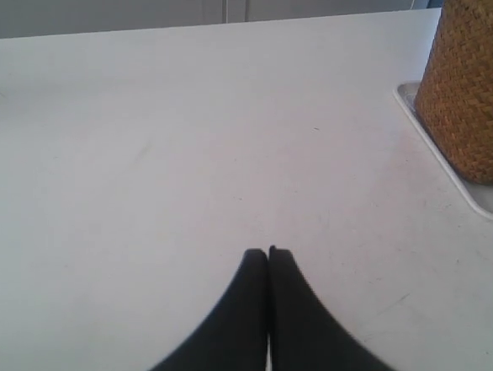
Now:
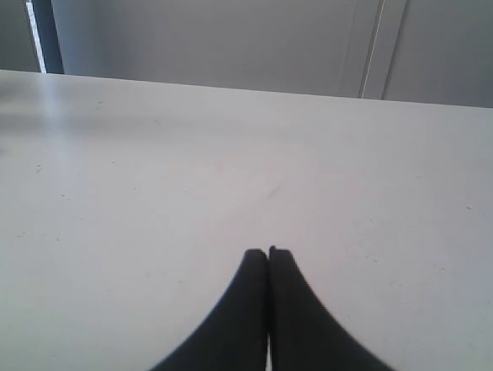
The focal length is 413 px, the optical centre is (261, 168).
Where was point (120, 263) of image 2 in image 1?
[7, 265]
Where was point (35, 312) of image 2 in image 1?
out of view
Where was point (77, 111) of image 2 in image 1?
out of view
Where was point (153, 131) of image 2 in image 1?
[6, 107]
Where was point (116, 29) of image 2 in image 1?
out of view
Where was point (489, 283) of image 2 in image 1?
[332, 199]
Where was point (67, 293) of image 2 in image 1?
out of view
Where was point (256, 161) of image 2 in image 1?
[125, 122]
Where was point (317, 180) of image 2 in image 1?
[187, 131]
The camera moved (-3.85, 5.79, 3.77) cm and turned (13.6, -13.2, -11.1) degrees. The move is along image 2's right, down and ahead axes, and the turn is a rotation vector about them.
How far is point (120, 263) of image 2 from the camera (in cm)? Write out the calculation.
In image 1: (7, 265)
Lens distortion: small
With the camera's turn undone = (7, 265) rotated by (-13.6, 13.2, 11.1) degrees = (89, 317)
Shift in y = 317 - 263 = 54 px
Pixels from centre = 317 - 168 = 149 px
Depth = (focal length * move down - pixels from centre * move ahead) / shift = (413 * 5.79 - 149 * 3.77) / 54 = (2391.27 - 561.73) / 54 = 1829.54 / 54 = 33.9 cm
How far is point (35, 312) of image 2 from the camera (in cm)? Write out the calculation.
In image 1: out of view, so can't triangulate
Depth by eye ≈ 28.7 cm
